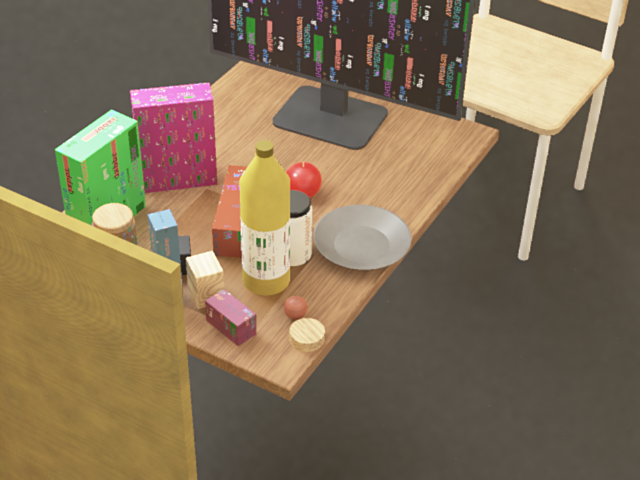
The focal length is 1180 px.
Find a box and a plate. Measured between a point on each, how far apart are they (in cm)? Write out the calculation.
Box: pixel (176, 136), depth: about 231.1 cm
Plate: pixel (362, 237), depth: about 229.3 cm
Difference across the image: about 41.3 cm
Depth difference = 231.1 - 229.3 = 1.8 cm
Distance = sqrt(difference across the image^2 + depth difference^2) = sqrt(41.3^2 + 1.8^2) = 41.3 cm
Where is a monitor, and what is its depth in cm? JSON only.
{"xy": [351, 57], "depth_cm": 246.1}
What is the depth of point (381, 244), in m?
2.279
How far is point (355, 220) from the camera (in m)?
2.323
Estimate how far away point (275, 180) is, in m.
2.018
